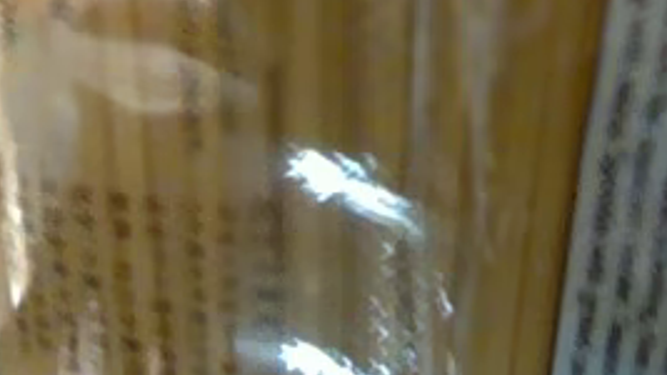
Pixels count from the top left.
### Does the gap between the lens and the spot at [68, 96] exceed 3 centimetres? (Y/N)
Y.

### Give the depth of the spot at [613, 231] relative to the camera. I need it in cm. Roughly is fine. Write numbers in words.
Six centimetres.

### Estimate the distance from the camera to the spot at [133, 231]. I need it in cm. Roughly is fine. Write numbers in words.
Six centimetres.

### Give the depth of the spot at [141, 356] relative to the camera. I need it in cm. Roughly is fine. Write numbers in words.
Six centimetres.

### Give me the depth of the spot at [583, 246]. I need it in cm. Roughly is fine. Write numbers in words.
Six centimetres.

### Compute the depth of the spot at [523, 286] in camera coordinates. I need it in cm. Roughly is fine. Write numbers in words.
Six centimetres.

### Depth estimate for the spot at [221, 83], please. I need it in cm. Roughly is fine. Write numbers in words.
Five centimetres.

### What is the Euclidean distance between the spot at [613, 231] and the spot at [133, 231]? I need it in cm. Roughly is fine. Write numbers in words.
Three centimetres.

